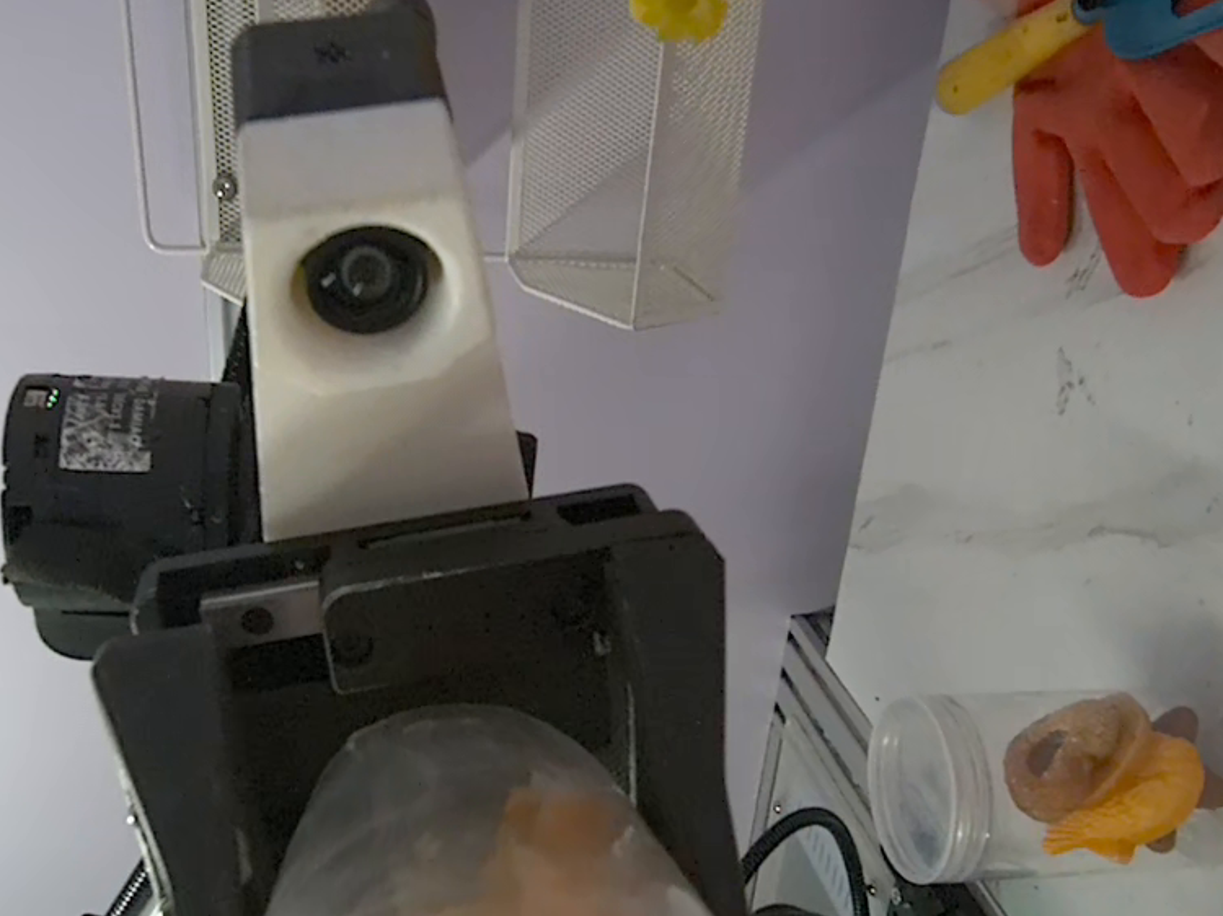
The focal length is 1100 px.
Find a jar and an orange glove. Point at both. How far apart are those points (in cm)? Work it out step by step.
Jar: at (1006, 775), depth: about 39.2 cm
Orange glove: at (1137, 123), depth: about 42.6 cm
Difference across the image: about 24.0 cm
Depth difference = 42.6 - 39.2 = 3.4 cm
Distance = sqrt(difference across the image^2 + depth difference^2) = sqrt(24.0^2 + 3.4^2) = 24.2 cm
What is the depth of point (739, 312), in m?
0.709
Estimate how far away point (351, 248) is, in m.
0.161
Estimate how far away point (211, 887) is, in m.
0.157
